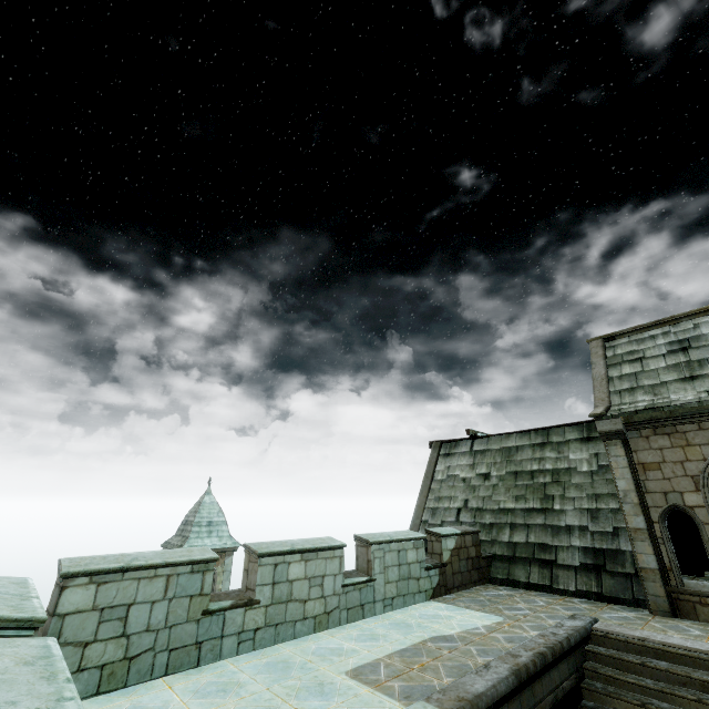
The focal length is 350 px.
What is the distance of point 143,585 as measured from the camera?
5.87 m

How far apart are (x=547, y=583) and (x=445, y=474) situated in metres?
6.34

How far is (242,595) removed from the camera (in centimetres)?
709

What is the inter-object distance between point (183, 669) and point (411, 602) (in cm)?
596

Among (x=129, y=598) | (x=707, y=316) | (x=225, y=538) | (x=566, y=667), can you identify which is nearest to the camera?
(x=129, y=598)

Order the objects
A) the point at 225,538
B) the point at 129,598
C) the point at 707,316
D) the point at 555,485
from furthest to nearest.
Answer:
the point at 225,538 > the point at 555,485 > the point at 707,316 > the point at 129,598

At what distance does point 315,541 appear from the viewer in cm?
857

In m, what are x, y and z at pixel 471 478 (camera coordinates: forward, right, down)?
(15.88, 5.24, 5.53)

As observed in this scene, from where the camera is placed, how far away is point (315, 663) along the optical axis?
620 centimetres

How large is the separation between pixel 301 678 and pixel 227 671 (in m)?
1.29

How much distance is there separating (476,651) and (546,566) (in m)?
6.28

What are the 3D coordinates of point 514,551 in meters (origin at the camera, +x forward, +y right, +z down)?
(12.38, 5.59, 6.86)

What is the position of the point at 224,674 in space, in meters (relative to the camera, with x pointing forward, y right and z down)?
(5.81, -2.13, 5.24)

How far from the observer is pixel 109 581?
18.4 ft

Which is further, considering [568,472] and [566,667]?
[568,472]

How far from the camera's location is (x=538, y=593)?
10836 millimetres

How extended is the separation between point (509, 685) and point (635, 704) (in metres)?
3.23

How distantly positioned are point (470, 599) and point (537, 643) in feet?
12.1

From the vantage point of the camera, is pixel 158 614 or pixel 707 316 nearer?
pixel 158 614

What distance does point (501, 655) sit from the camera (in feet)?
20.5

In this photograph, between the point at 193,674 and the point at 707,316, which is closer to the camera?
the point at 193,674

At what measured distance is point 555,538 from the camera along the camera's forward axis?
11805 mm

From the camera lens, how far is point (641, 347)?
11.8 m
